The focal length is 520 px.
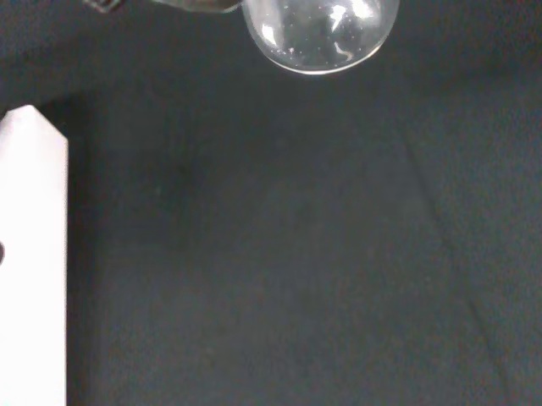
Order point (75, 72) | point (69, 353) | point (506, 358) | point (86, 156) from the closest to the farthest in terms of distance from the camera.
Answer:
point (506, 358), point (69, 353), point (86, 156), point (75, 72)

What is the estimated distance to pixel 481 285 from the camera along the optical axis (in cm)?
32.3

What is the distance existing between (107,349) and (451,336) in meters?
0.22

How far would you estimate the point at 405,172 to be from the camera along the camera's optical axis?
1.215ft

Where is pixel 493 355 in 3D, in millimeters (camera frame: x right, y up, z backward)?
(127, -88, -303)

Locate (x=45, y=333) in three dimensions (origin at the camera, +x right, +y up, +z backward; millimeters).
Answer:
(-145, -83, -332)

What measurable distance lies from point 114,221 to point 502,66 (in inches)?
12.55

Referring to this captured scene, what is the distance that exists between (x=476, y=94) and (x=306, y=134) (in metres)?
0.13

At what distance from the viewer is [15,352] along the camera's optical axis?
305 millimetres

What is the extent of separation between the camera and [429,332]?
0.32 metres

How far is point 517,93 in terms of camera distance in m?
0.38

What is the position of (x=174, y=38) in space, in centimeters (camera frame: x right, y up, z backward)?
(-9.3, 15.5, -48.7)

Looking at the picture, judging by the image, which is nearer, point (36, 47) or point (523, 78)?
point (523, 78)

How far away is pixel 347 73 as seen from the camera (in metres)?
0.42

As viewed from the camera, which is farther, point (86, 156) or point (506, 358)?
point (86, 156)

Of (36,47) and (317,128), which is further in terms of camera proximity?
(36,47)

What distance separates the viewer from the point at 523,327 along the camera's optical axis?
30.6 cm

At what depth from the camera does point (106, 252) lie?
0.39 m

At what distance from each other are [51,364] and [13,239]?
8.4 centimetres

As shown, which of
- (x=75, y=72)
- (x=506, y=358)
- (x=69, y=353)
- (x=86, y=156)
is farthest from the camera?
(x=75, y=72)

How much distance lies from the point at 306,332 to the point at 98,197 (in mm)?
202

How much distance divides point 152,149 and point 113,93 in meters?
0.08

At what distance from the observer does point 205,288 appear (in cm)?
36.0
